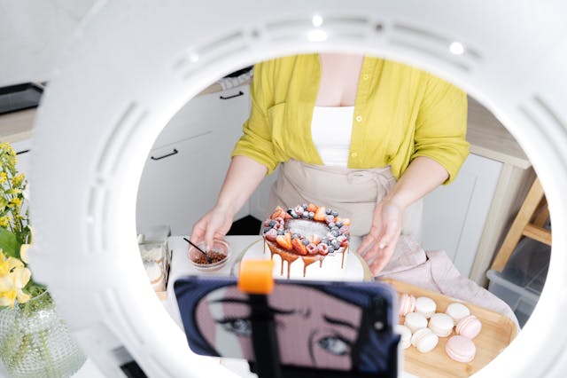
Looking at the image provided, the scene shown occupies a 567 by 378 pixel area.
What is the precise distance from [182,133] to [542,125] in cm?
203

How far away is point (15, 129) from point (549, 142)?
1.81 metres

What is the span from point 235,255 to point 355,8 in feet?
2.99

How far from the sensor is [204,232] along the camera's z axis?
3.45 ft

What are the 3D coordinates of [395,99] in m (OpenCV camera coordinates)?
(0.27, -0.22, 1.19)

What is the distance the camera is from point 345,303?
0.36 metres

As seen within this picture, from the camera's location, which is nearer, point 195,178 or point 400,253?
point 400,253

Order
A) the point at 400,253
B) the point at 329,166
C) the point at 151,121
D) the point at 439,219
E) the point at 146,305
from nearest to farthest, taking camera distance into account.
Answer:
1. the point at 151,121
2. the point at 146,305
3. the point at 400,253
4. the point at 329,166
5. the point at 439,219

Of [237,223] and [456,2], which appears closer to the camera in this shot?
[456,2]

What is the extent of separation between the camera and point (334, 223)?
3.63 feet

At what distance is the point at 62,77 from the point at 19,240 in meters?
0.50

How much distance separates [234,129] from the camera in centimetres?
242

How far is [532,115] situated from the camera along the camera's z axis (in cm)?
30

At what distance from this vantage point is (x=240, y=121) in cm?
242

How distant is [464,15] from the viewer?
0.27 m

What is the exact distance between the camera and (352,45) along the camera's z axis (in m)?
0.31

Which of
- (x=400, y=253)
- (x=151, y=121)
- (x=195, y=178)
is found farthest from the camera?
(x=195, y=178)

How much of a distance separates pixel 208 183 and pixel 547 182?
2.26 metres

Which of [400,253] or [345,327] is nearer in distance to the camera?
[345,327]

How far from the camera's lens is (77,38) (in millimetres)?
303

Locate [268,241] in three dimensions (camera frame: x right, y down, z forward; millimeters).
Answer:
(-31, 112, 1049)

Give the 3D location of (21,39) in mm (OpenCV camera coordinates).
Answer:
(-1114, -635, 2094)

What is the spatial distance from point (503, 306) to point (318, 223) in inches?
16.3
